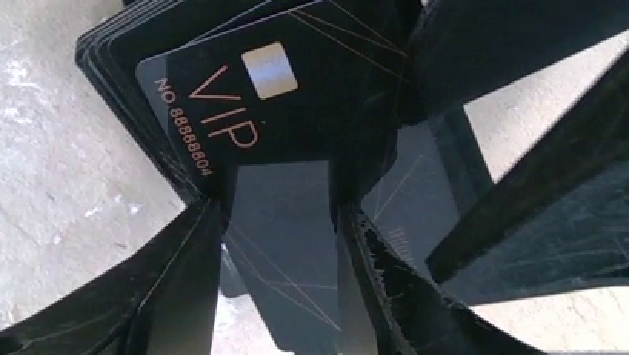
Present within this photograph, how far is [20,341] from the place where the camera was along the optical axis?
7.5 centimetres

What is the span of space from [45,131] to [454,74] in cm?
10.2

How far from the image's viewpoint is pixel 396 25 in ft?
0.437

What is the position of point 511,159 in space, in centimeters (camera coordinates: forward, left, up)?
(20.4, -6.1, 0.6)

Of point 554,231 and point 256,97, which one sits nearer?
point 554,231

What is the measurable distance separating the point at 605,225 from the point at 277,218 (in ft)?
0.241

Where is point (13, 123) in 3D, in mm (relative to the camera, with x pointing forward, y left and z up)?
(163, 75, 13)

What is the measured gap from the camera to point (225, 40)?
0.429 ft

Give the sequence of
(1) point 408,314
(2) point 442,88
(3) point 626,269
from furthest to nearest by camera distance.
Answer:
(2) point 442,88 → (3) point 626,269 → (1) point 408,314

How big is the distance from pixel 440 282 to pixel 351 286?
1.9cm

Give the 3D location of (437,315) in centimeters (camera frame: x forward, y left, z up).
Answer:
(8.6, -1.6, -1.7)

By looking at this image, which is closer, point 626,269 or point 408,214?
point 626,269

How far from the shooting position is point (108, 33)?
0.441ft

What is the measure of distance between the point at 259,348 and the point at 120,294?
0.413ft

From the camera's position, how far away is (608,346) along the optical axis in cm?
25.1

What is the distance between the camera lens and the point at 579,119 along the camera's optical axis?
0.286 feet

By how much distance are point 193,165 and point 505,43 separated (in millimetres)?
70

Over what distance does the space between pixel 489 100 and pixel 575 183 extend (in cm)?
10.8

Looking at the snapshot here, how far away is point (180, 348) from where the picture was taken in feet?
0.329

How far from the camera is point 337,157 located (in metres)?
0.146

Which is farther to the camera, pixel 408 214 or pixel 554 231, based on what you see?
pixel 408 214

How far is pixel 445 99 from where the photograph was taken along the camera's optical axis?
0.456 feet

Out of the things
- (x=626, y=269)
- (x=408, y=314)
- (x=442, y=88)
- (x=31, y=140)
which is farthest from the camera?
(x=31, y=140)
